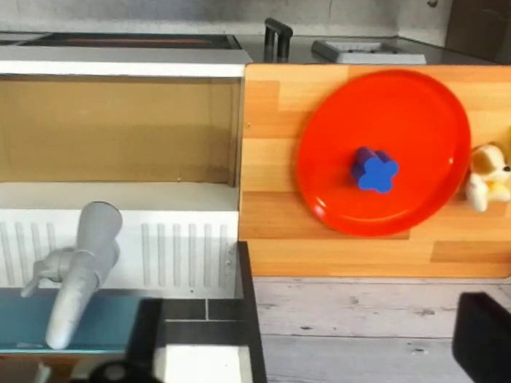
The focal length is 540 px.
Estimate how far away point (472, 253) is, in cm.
64.4
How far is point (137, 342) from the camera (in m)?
0.13
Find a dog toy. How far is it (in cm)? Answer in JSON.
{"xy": [487, 175], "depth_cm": 57.8}
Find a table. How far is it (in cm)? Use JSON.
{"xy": [301, 256], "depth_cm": 64.3}
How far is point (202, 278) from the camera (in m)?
0.65
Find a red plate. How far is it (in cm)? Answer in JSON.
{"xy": [411, 124], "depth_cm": 56.8}
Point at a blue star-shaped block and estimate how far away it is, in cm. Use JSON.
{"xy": [375, 172], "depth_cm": 55.1}
